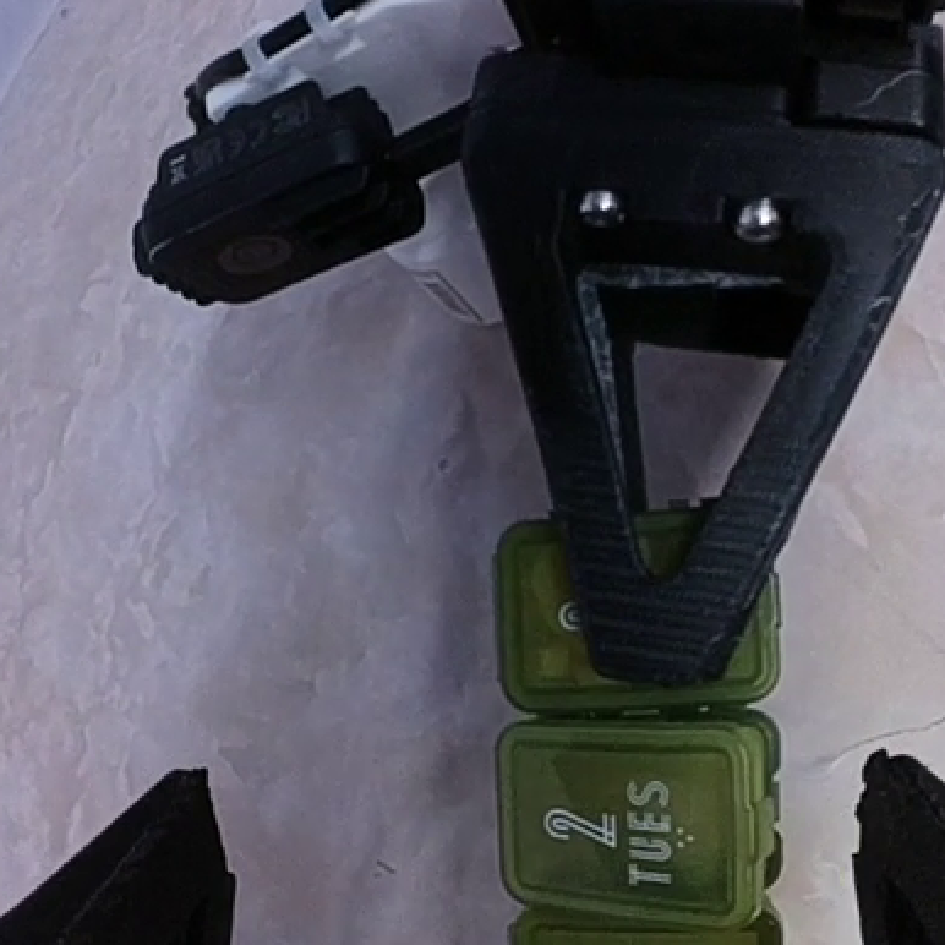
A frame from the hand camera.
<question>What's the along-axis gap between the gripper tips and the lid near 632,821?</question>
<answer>10 mm</answer>
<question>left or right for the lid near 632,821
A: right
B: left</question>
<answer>A</answer>
